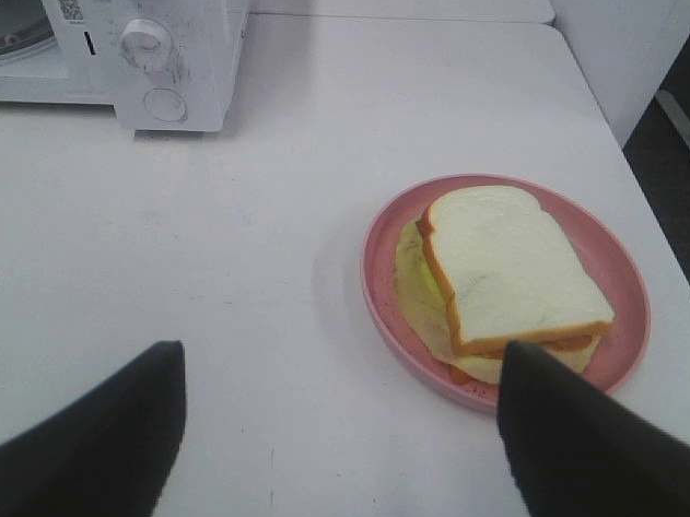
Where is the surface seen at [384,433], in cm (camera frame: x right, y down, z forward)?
(2.6, 11.4, 36.1)

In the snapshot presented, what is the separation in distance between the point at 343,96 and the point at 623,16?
297 millimetres

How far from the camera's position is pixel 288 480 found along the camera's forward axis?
1.118 feet

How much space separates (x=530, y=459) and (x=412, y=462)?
10.24 inches

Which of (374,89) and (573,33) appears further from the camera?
(573,33)

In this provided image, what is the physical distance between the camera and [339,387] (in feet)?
1.24

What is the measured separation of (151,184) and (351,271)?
19.8cm

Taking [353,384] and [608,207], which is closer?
[353,384]

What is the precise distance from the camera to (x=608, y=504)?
0.08 m

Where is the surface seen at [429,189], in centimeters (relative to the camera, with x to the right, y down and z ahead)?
(7.1, -5.8, 46.0)

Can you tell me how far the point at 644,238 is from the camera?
0.48 metres

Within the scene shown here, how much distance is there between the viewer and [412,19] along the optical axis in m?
0.68

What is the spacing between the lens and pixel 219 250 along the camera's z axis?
0.44 metres

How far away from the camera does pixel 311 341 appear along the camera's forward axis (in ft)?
1.31

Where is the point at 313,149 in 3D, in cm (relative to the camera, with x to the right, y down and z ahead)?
(-3.1, -10.6, 52.4)

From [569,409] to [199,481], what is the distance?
297 millimetres

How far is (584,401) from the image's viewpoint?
9.2cm

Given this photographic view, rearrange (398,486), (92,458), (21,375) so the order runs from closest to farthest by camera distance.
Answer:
(92,458) → (398,486) → (21,375)

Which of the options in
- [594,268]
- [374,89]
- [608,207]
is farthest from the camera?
[374,89]

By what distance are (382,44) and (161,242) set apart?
365 millimetres

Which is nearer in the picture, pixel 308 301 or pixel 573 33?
pixel 308 301

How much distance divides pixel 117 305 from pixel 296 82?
0.31m

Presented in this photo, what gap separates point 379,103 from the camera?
573 mm
